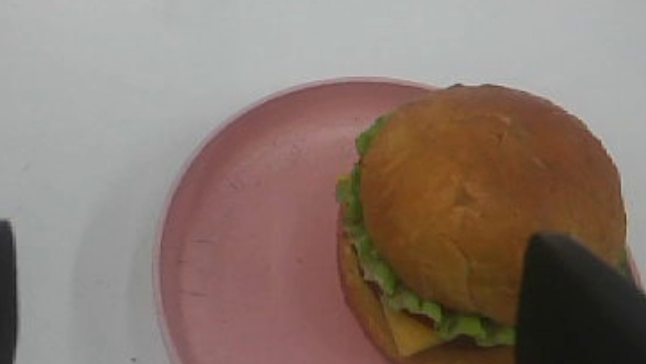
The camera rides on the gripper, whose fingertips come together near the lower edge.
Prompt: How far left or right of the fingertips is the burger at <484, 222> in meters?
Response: Right by 0.065 metres.

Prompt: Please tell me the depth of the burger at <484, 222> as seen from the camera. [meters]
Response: 0.290 metres.

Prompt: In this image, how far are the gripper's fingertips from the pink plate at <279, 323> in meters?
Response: 0.248 metres.

